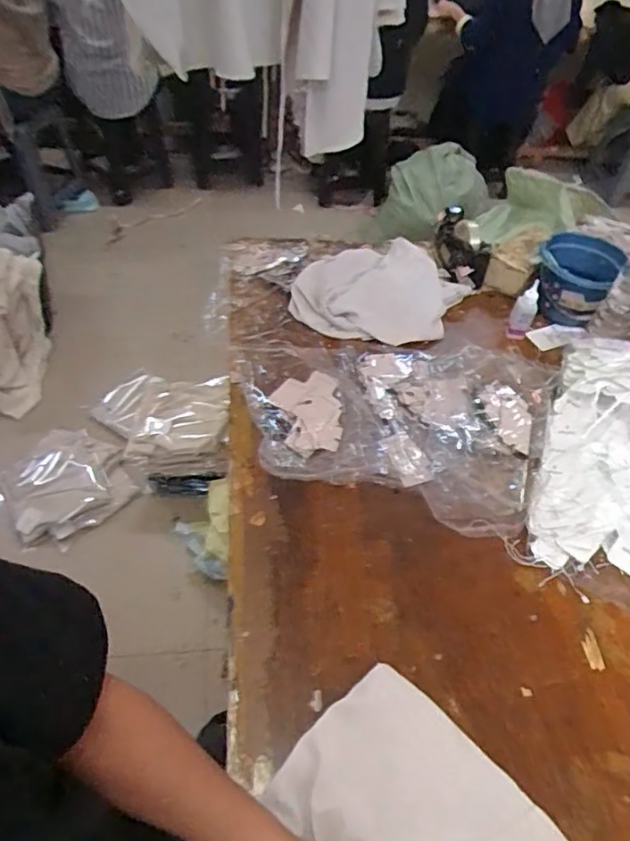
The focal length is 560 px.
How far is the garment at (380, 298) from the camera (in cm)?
119.8
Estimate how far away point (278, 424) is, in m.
0.94
